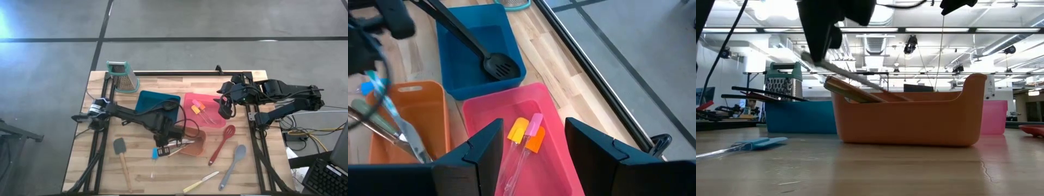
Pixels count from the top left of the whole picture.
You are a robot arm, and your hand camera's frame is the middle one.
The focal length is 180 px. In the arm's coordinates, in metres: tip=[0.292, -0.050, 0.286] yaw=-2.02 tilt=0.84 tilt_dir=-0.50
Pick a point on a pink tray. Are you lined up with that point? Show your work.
Pink tray: pixel (554, 117)
Where the gripper would land if it went straight down: (517, 170)
Gap right in the image ≈ 0.078 m
Gap up in the image ≈ 0.103 m
Image right, in the arm's axes = (cos(yaw), sin(yaw)) = (cos(-2.02), sin(-2.02)) = (-0.434, -0.901)
Image up, in the arm's axes = (-sin(yaw), cos(yaw)) = (0.901, -0.434)
Move = gap right × image right + gap up × image up = 0.078 × (-0.434, -0.901) + 0.103 × (0.901, -0.434) = (0.059, -0.115) m
Target = tip + move = (0.292, -0.050) + (0.059, -0.115) = (0.351, -0.165) m
Length of the move = √(0.059² + (-0.115)²) = 0.129 m
Lined up (within 0.02 m)? 0.129 ≥ 0.02, so no
